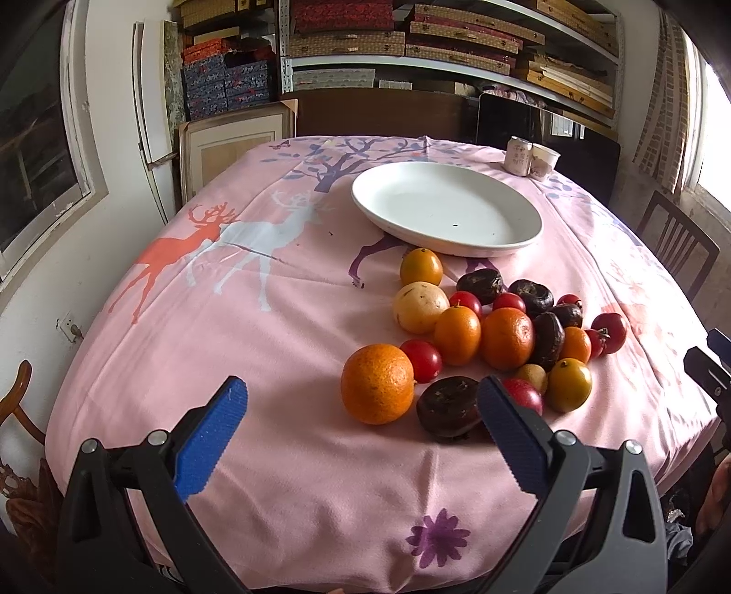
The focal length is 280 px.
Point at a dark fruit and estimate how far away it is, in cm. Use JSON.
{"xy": [483, 283], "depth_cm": 22.3}
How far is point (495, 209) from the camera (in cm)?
36.9
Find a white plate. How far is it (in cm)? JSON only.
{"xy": [445, 209], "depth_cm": 36.1}
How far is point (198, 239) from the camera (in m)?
0.301
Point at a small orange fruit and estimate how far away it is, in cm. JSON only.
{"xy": [377, 380], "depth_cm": 13.9}
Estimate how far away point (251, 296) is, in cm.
23.6
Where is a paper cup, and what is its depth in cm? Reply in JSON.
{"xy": [544, 161], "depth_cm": 50.1}
